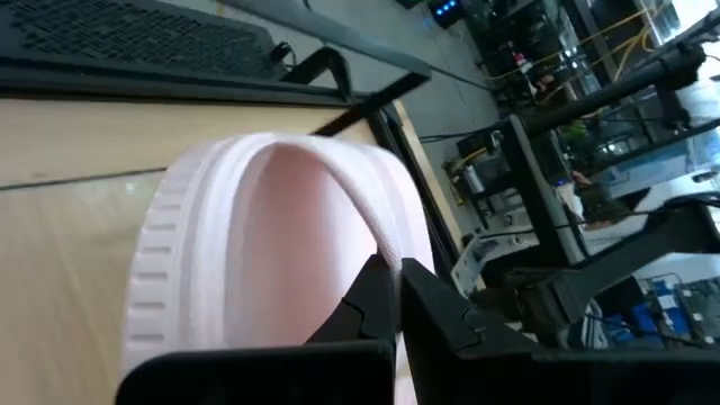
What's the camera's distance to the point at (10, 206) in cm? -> 18.0 centimeters
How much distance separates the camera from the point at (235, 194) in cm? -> 10.9 centimeters
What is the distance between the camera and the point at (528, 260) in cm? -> 86.4 centimeters
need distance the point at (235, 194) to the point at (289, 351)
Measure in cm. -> 8.1 centimeters
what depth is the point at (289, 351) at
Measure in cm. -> 3.7 centimeters
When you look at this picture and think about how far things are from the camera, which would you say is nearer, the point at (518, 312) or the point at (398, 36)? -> The point at (518, 312)
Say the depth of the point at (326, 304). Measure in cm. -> 14.6 centimeters
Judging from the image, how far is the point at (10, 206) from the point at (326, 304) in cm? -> 17.0 centimeters
